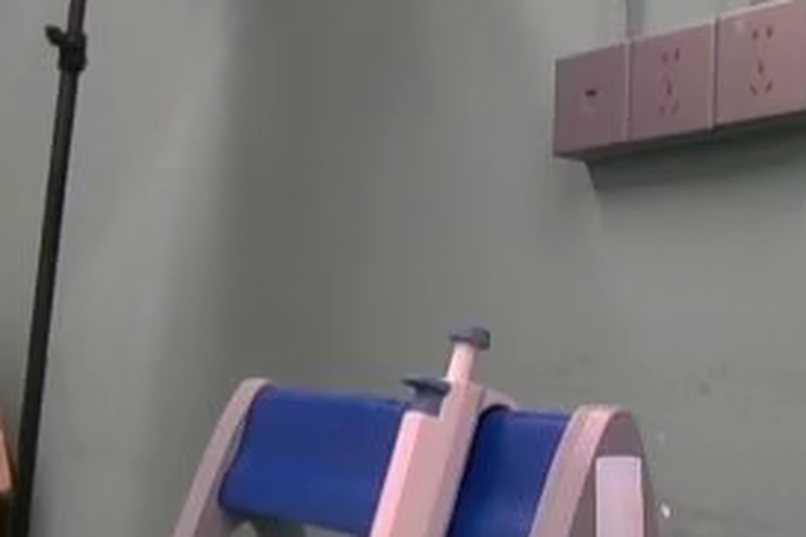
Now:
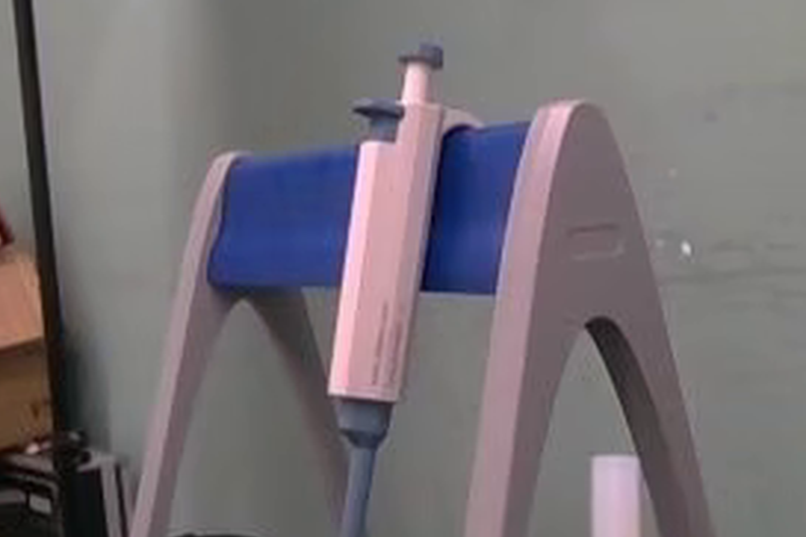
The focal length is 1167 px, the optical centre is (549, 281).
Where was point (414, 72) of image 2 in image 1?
[462, 351]
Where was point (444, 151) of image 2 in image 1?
[479, 428]
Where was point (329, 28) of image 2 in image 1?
[343, 240]
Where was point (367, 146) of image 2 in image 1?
[410, 415]
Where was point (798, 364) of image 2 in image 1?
out of view
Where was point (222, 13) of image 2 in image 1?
[239, 207]
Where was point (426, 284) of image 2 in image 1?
out of view
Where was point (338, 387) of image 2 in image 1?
out of view
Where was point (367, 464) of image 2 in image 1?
out of view
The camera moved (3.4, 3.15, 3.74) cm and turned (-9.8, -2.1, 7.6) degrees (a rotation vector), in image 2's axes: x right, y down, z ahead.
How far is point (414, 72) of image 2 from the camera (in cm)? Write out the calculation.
Match in image 1: (462, 351)
Lens distortion: small
With the camera's turn undone = (462, 351) rotated by (9.8, 2.1, -7.6) degrees = (501, 160)
Disparity in y = 160 - 72 = 88 px
Pixels from centre = 160 - 281 = -121 px
Depth = (focal length * move down - pixels from centre * move ahead) / disparity = (1167 * 3.15 - (-121) * 3.74) / 88 = (3676.05 - (-452.54)) / 88 = 4128.59 / 88 = 46.9 cm
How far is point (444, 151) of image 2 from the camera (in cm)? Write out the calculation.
Match in image 1: (479, 428)
Lens distortion: small
With the camera's turn undone = (479, 428) rotated by (9.8, 2.1, -7.6) degrees = (529, 233)
Disparity in x = 529 - 444 = 85 px
Pixels from centre = 529 - 549 = -20 px
Depth = (focal length * move right - pixels from centre * move ahead) / disparity = (1167 * 3.4 - (-20) * 3.74) / 85 = (3967.8 - (-74.8)) / 85 = 4042.6 / 85 = 47.6 cm
